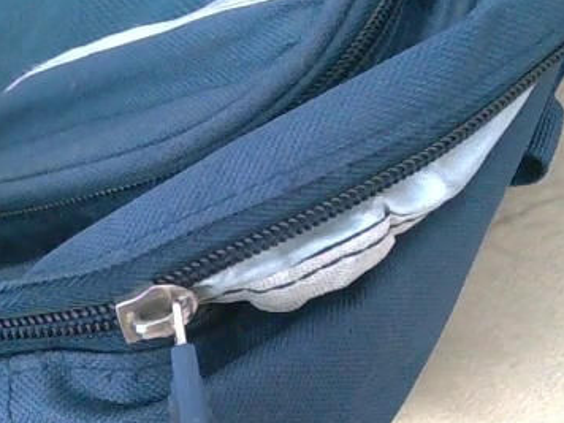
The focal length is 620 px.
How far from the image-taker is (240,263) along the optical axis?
118mm

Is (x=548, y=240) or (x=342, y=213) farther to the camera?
(x=548, y=240)

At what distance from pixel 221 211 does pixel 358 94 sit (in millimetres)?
38

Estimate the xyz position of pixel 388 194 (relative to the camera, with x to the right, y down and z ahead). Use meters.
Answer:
(0.021, -0.003, 0.127)

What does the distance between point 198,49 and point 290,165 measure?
3.84 inches

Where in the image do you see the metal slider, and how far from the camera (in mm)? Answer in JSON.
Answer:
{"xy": [146, 314], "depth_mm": 109}

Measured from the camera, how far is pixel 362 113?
0.413 ft

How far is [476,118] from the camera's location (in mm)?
133

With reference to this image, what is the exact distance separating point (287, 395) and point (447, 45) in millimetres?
80

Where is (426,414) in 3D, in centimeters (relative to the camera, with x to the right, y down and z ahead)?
(4.5, 6.3, 19.3)

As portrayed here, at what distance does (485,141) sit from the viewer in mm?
140

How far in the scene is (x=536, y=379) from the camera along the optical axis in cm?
18.7

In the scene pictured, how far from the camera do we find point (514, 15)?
14.0 cm

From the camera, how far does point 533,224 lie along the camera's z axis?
0.679 feet

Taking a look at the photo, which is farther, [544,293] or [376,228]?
[544,293]

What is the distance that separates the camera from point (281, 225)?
0.380 ft
